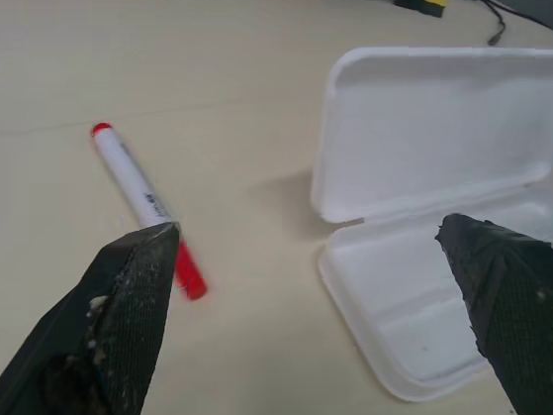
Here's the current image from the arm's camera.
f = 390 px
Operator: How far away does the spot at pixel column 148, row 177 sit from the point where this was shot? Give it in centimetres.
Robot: approximately 25.3 centimetres
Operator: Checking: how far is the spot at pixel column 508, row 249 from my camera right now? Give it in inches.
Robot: approximately 2.9 inches
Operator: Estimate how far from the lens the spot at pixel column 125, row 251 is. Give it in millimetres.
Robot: approximately 75 millimetres
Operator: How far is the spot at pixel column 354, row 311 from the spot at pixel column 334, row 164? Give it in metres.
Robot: approximately 0.078 metres
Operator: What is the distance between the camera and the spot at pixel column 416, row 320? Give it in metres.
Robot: approximately 0.218 metres
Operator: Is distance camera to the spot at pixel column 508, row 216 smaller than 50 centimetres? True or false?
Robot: true
